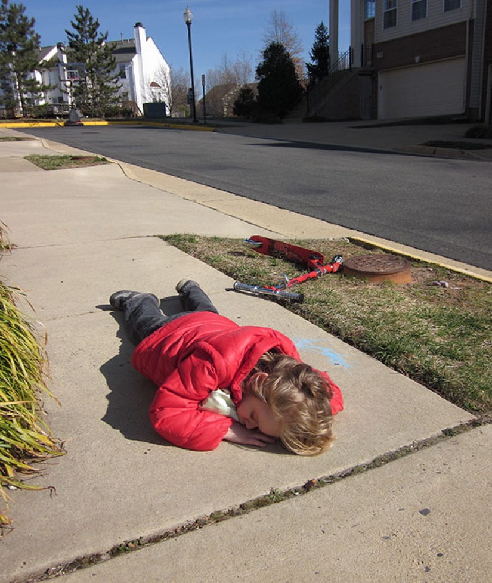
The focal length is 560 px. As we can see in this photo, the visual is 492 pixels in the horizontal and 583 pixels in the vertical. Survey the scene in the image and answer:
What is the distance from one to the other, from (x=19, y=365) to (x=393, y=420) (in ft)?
5.58

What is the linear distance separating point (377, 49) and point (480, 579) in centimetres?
2895

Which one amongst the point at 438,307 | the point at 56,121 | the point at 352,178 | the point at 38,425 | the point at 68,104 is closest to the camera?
the point at 38,425

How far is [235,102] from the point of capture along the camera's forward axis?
1342 inches

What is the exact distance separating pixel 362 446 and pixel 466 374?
827 millimetres

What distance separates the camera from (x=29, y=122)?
33312 mm

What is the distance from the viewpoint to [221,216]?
669 centimetres

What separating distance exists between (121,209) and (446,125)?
17660 millimetres

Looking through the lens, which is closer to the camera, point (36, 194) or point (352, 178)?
point (36, 194)

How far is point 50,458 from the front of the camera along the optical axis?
2289 mm

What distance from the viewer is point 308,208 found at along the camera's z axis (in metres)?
7.39

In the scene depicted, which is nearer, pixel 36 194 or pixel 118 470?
pixel 118 470

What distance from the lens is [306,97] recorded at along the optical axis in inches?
1193

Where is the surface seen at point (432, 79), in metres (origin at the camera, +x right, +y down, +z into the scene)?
(8.19, -9.30, 24.45)

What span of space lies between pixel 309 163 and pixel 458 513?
10888 millimetres

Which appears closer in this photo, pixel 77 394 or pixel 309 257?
pixel 77 394

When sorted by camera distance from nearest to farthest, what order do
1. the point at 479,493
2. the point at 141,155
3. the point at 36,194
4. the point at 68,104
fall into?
the point at 479,493 → the point at 36,194 → the point at 141,155 → the point at 68,104

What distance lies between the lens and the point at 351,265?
4465mm

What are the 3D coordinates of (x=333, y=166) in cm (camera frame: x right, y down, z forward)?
(186, -266, 1180)

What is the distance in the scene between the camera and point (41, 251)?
5156mm

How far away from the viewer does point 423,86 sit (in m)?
24.9

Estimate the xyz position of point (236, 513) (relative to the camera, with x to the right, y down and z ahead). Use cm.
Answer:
(-3, 80, 200)

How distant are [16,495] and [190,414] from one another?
28.5 inches
